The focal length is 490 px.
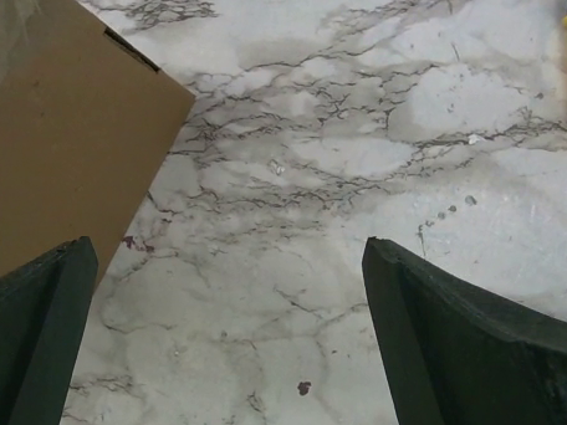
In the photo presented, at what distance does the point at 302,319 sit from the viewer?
0.316m

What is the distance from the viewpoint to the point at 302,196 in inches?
12.54

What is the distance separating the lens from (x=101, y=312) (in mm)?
337

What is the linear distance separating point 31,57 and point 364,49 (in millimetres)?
208

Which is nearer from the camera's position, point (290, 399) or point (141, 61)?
point (141, 61)

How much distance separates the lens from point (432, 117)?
30.8cm

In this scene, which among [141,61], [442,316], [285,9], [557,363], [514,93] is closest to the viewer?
[557,363]

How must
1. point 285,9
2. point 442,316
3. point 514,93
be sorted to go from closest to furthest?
1. point 442,316
2. point 514,93
3. point 285,9

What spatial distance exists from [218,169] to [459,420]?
259 mm

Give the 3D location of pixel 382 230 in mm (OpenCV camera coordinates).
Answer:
(61, 11, 310)

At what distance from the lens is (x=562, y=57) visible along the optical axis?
298 millimetres

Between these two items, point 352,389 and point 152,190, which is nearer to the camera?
point 352,389

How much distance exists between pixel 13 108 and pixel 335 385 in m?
0.240

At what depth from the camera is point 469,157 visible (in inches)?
11.97

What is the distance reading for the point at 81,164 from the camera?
0.803 ft

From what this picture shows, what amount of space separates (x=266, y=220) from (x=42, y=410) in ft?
0.715

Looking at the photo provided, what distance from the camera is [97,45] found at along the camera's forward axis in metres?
0.212

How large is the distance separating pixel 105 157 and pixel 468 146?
21.5 cm

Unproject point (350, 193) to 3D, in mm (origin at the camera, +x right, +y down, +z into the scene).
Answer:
(42, -12, 314)

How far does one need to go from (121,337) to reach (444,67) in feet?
0.913

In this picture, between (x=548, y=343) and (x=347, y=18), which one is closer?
(x=548, y=343)

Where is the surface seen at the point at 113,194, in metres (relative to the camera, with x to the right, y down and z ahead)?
(-0.104, -0.011, 0.290)

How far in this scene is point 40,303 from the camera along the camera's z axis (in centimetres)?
11.2
